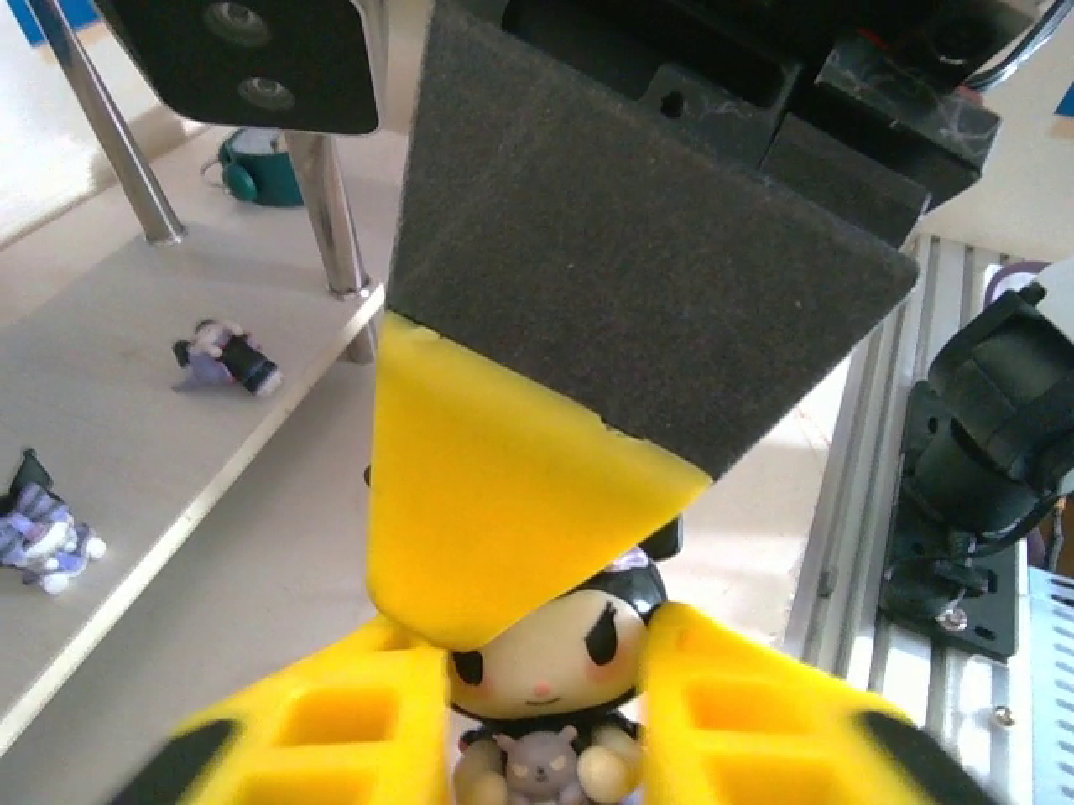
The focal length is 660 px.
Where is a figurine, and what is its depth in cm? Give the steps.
Pixel: (222, 353)
Edges: (173, 353), (271, 360)
Span in the image = √((271 − 173)² + (360 − 353)²) = 98 px
Real span ≈ 5.5 cm
Distance from the camera = focal length × real span ÷ span in the image = 660 × 5.5 ÷ 98 = 37.0 cm
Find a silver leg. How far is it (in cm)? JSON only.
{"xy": [146, 200], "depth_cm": 46.1}
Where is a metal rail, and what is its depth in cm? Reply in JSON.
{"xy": [970, 700], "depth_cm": 34.4}
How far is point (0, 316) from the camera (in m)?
0.522
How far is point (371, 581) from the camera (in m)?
0.082
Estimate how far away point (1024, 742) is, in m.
0.331
